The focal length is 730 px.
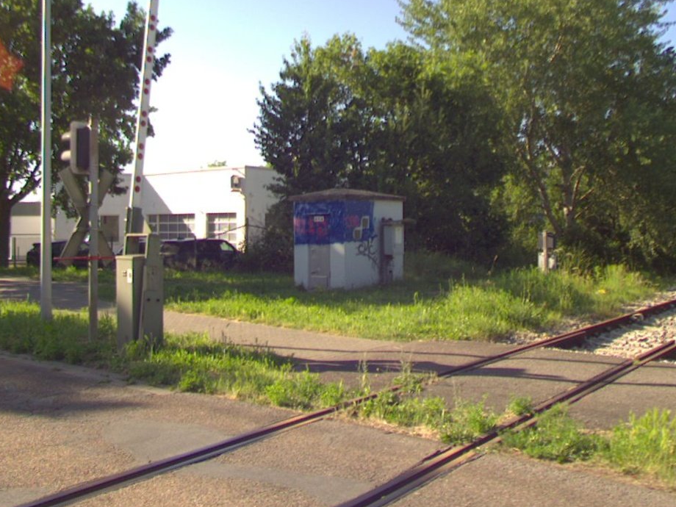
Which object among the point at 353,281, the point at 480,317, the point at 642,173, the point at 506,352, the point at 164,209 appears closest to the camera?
the point at 506,352

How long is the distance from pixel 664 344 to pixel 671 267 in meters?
38.9

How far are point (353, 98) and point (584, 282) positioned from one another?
14.3 meters

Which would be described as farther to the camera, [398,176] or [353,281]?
[398,176]

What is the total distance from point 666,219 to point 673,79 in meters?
6.57

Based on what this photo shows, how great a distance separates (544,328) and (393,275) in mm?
7687

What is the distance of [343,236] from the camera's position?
18.3 m

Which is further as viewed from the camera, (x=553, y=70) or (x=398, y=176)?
(x=553, y=70)

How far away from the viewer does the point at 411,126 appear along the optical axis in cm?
2611

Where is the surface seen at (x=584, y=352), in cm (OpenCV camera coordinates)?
(347, 135, 1071)

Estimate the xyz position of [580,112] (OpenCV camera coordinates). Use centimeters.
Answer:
(1150, -659, 3558)

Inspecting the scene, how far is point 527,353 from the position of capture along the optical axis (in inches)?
377

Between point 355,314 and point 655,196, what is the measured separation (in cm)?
2685

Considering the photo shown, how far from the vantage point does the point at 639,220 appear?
42.1 meters

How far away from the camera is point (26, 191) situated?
98.3 feet

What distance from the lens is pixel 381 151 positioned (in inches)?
1088

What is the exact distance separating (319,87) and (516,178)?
11.1 m

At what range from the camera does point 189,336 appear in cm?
1079

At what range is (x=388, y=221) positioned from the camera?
785 inches

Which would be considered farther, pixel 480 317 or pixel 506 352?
pixel 480 317

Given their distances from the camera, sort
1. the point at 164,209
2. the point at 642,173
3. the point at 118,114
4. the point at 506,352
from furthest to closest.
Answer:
the point at 164,209 > the point at 642,173 > the point at 118,114 > the point at 506,352

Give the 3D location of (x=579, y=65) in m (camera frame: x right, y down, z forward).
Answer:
(10.24, -7.80, 31.62)

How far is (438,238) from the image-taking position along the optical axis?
29596mm
